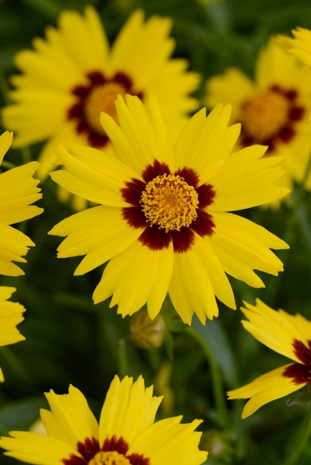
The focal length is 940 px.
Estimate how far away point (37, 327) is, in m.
0.25
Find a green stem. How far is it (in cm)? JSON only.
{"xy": [213, 371], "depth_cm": 20.4}
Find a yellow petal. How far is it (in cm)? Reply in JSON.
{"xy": [94, 236], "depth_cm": 17.9}
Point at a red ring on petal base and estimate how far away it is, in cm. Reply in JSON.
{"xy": [157, 233], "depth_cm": 19.0}
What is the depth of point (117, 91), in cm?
24.6
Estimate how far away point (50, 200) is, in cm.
26.1
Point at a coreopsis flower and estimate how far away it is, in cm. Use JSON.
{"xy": [169, 212], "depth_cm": 18.8}
